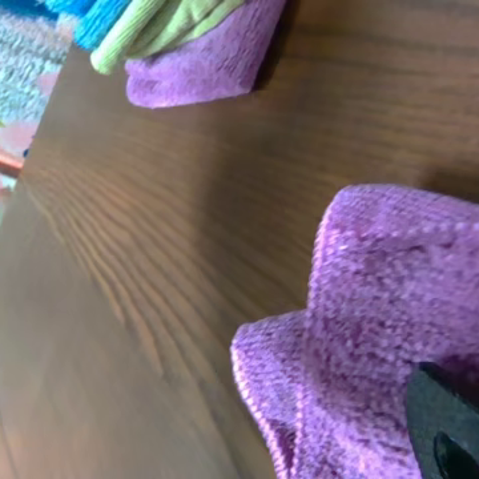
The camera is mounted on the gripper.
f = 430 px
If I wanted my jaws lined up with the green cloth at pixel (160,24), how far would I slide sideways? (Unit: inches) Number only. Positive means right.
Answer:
-0.8
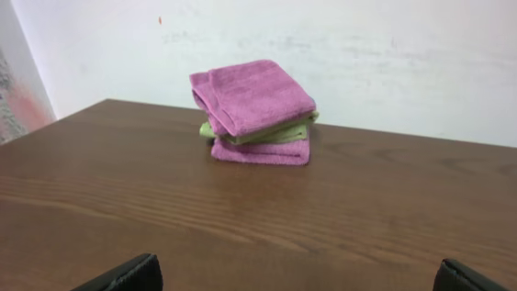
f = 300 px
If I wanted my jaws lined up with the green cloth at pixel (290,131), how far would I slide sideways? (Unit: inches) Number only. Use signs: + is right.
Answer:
-0.4
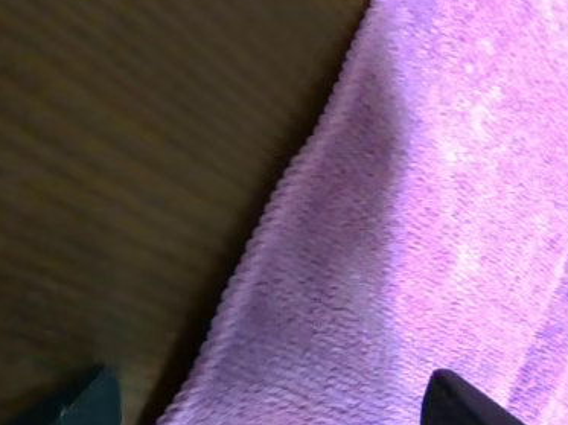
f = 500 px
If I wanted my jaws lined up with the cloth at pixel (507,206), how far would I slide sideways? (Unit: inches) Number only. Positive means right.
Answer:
3.2
